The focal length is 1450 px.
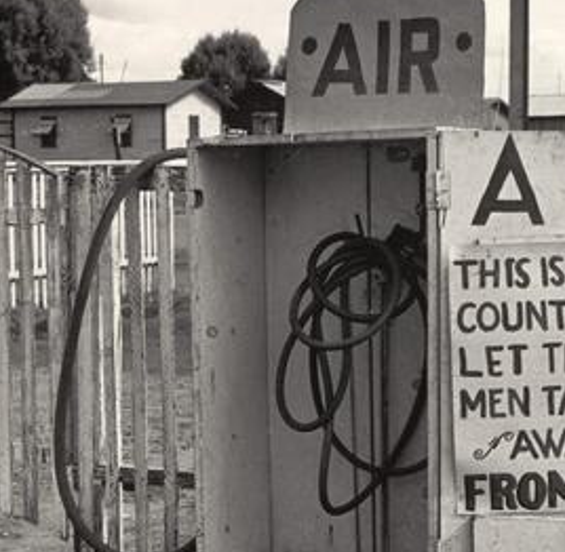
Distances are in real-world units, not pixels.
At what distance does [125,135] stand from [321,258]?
55600 mm

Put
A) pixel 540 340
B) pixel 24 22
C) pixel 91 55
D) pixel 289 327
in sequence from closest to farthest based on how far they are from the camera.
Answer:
pixel 540 340 < pixel 289 327 < pixel 24 22 < pixel 91 55

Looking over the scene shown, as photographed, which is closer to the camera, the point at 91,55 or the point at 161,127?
the point at 161,127

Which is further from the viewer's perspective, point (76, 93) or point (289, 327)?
point (76, 93)

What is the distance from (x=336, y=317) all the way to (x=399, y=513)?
2.81 feet

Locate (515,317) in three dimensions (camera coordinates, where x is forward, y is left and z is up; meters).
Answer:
(5.23, -0.85, -0.15)

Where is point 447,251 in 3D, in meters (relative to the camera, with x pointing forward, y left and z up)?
(5.28, -0.61, 0.09)

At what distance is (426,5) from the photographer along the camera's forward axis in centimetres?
539

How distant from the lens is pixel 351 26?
5548 mm

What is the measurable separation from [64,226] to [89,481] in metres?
1.13

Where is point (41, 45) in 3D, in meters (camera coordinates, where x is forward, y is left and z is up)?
(64.56, 10.48, 10.07)

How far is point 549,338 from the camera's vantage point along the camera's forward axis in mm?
5238

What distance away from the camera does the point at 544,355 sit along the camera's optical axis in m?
5.24

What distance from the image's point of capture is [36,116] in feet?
202

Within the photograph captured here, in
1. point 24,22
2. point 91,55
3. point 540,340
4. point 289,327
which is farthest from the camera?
point 91,55

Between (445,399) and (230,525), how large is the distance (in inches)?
48.3

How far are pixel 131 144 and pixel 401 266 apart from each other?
56.7m

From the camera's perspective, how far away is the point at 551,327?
5.23m

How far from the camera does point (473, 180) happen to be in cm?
524

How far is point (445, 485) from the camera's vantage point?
528cm

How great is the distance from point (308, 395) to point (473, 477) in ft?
3.66

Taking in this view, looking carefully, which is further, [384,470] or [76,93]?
[76,93]

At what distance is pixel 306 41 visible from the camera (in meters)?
5.66
